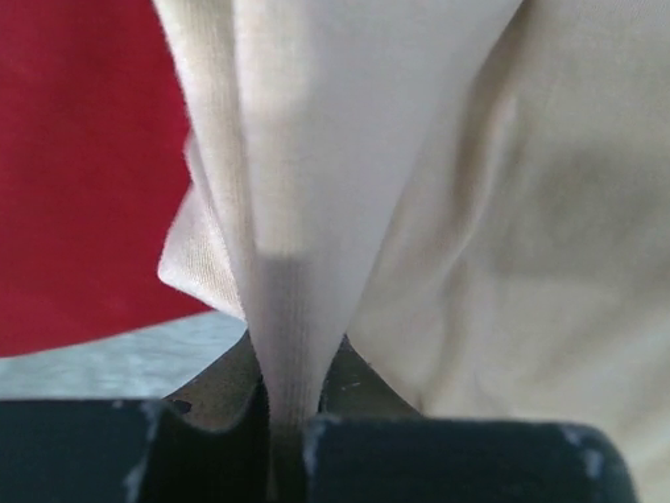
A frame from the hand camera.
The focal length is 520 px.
Q1. What is the depth value of the point at x=400, y=357?
[a] 0.102 m
[b] 0.184 m
A1. b

Q2. What's the z-distance of the point at x=658, y=280 from the camera?
[a] 0.477 m
[b] 0.184 m
[c] 0.296 m
A2. b

Q3. Am I right that the point at x=50, y=267 is closer to the camera than the point at x=5, y=3, or not?
[a] No
[b] Yes
A3. a

Q4. Report the depth value at the tan-beige t-shirt at x=528, y=196.
[a] 0.084 m
[b] 0.019 m
[c] 0.176 m
[d] 0.040 m
A4. c

Q5. Which is farther away in this picture, the point at x=455, y=370 or the point at x=442, y=112?
[a] the point at x=455, y=370
[b] the point at x=442, y=112
A5. a

